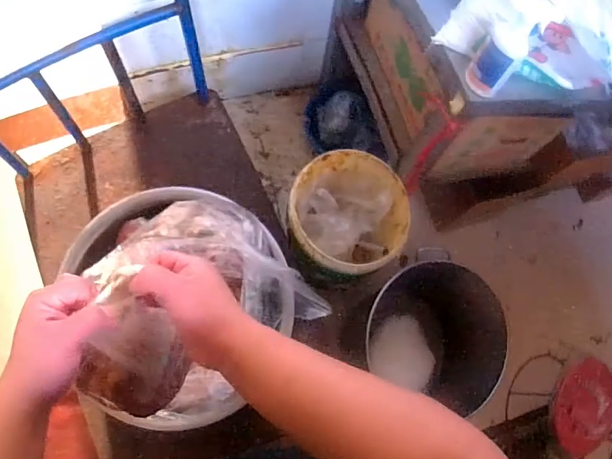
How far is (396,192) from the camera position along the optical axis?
1154mm

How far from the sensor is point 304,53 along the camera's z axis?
4.836 feet

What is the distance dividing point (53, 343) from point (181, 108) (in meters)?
1.08

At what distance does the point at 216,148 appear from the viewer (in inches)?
49.62

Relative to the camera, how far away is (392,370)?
144.1cm

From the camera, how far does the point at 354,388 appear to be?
342 millimetres

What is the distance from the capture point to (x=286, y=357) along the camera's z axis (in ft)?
1.18

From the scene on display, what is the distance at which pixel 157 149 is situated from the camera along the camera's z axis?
1240 millimetres

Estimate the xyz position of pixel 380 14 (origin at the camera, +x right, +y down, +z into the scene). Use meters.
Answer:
(0.233, -0.568, 1.118)

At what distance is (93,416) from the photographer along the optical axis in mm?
964

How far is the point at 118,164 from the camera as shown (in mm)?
1191

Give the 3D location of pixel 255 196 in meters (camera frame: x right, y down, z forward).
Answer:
(-0.137, -0.088, 1.239)

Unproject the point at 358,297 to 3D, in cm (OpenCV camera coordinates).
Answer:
(16.5, 20.4, 139.3)
